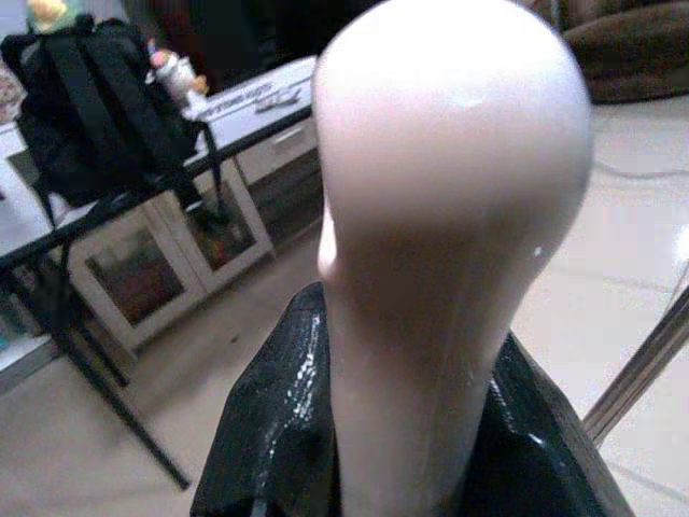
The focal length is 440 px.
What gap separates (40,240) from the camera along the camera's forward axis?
0.746 metres

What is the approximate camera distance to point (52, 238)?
2.481 feet

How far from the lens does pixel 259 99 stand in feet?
3.761

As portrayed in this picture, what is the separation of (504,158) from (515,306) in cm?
2.2

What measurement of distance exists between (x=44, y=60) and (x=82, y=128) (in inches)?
4.18

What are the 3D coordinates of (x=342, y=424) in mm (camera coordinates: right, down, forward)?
(-1, 23, 59)

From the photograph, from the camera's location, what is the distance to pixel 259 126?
3.068 ft

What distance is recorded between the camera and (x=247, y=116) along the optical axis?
1040 millimetres

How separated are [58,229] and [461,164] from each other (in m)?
0.872

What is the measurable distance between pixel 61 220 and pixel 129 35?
34.0 cm

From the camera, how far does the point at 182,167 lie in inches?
30.29

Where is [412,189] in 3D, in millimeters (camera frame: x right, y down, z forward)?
(7, -7, 47)

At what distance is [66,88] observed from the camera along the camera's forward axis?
66.4cm

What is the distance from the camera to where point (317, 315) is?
0.222 feet

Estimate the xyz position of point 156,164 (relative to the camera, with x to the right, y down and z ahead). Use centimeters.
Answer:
(-33.0, -16.1, 75.6)

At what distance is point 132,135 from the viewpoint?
73.5cm
